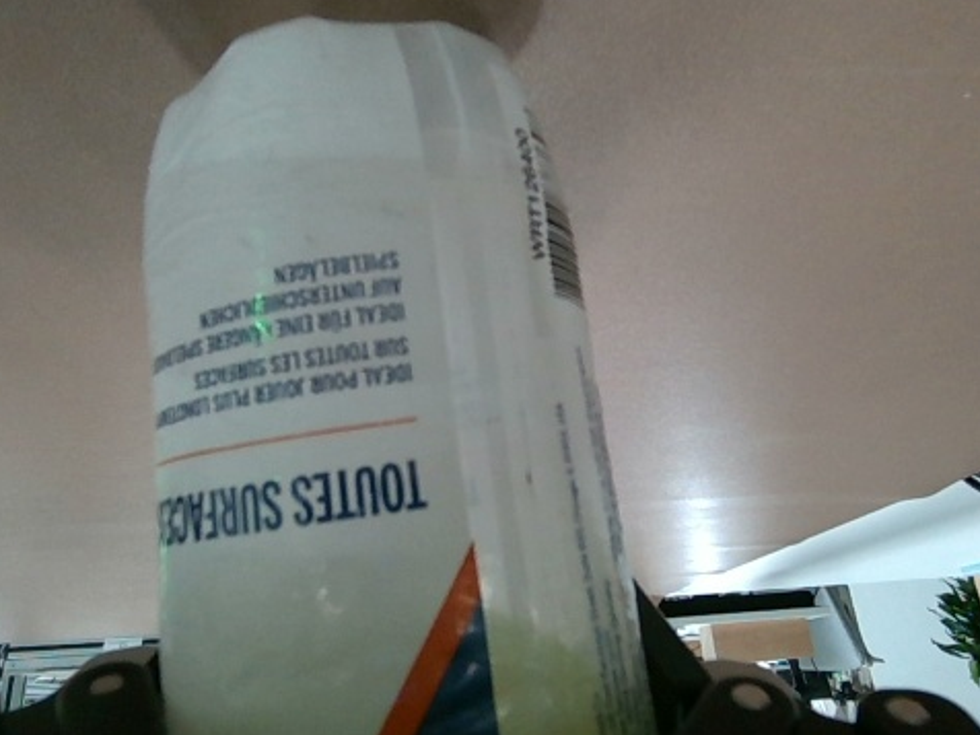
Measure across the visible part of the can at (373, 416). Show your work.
Actual size ~ 6.5 cm
Edge pixels: (155, 425), (599, 407)
Size in the image = sqrt((599 - 155)**2 + (425 - 407)**2) = 444 px
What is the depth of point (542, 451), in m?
0.109
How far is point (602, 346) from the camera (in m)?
0.302
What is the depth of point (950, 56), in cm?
17.0
